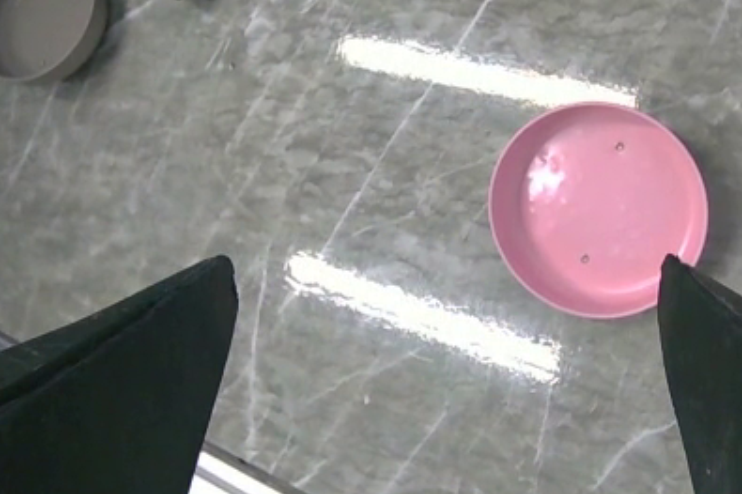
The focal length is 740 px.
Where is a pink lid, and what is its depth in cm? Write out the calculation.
Location: (598, 192)
Opposite edges: (523, 285), (670, 131)
Size in pixels = sqrt((670 - 523)**2 + (285 - 131)**2) = 213 px
True size ~ 11.1 cm
Distance from the camera = focal length * true size / size in pixels = 740 * 11.1 / 213 = 38.6 cm
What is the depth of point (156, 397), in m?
0.11
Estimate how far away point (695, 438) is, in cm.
12.3
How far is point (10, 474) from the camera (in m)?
0.08
